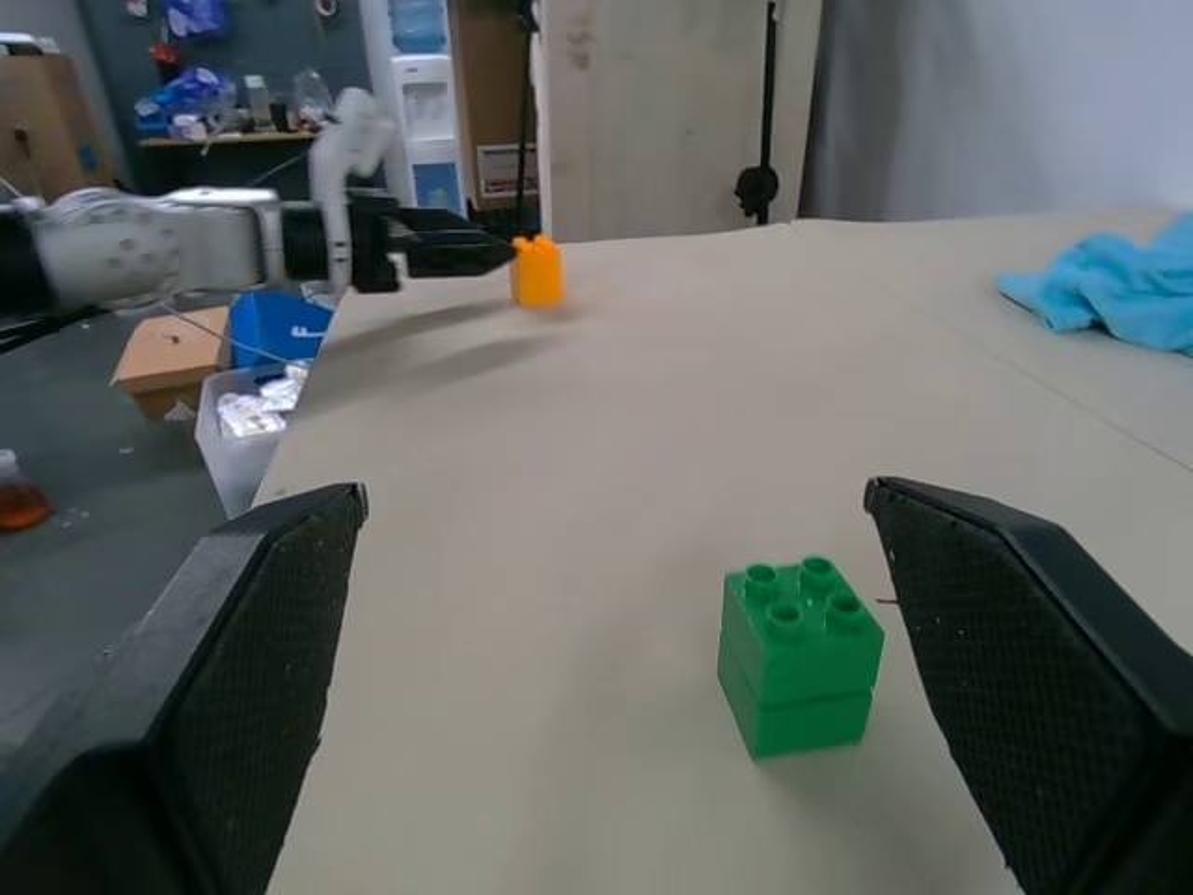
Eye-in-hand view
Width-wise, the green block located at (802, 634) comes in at 42 mm.
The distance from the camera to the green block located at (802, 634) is 183 mm.
